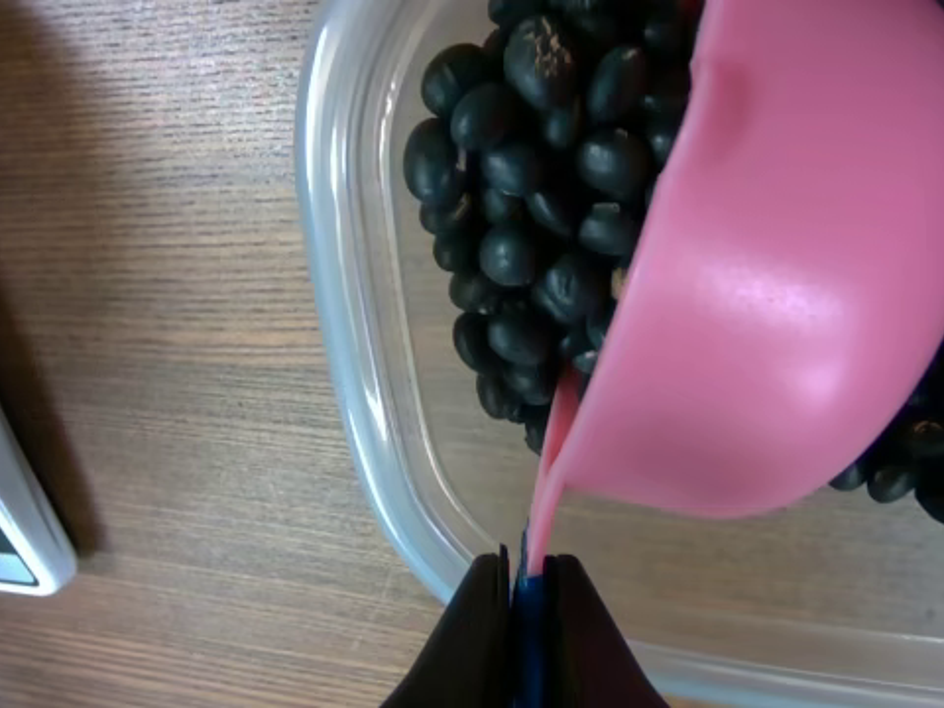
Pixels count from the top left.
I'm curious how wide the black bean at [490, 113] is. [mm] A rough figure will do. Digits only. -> 11
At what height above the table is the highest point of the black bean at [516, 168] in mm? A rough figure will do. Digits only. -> 58
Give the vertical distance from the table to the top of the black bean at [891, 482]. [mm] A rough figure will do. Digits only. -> 39
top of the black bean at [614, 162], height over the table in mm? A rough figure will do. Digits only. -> 58
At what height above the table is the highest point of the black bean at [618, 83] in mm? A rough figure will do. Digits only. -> 57
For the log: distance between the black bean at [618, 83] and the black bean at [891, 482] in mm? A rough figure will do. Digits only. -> 87
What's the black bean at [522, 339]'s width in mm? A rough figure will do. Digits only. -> 10
